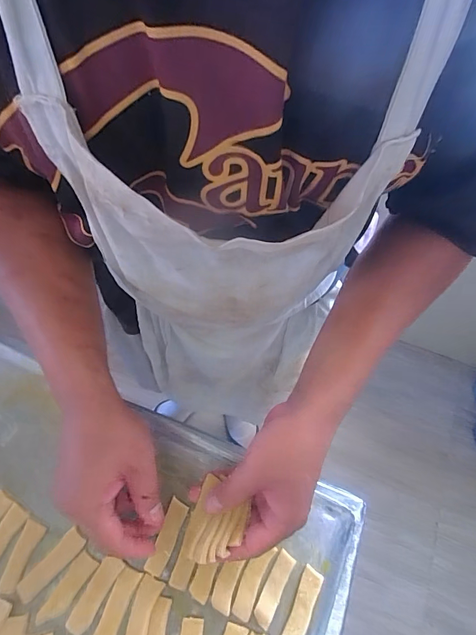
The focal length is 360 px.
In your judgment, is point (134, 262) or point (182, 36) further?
point (134, 262)

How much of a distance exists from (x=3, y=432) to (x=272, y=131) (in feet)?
1.184

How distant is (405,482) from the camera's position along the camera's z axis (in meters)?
1.240

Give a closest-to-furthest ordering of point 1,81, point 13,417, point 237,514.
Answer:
point 1,81 < point 237,514 < point 13,417

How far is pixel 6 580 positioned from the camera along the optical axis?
283 mm

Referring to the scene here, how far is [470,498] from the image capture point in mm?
1176

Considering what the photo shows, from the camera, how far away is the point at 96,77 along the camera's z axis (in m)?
0.164

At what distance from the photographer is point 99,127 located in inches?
7.13

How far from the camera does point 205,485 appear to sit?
28.7cm

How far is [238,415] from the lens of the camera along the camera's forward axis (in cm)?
74.9

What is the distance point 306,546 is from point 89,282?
305mm

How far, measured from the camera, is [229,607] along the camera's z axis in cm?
27.3

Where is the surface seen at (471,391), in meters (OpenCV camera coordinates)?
(0.876, 0.283, 1.323)

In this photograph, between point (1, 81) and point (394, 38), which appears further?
point (1, 81)

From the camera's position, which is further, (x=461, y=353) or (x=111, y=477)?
(x=461, y=353)

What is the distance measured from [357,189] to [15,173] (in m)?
0.230

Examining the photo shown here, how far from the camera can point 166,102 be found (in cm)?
16.6

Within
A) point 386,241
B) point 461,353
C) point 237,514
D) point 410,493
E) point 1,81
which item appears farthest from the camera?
point 461,353

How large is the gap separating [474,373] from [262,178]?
1485mm

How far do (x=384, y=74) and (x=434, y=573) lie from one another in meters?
1.371

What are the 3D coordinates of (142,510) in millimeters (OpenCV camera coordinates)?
(-76, 153, 272)

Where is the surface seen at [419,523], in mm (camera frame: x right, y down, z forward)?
(612, 695, 1141)
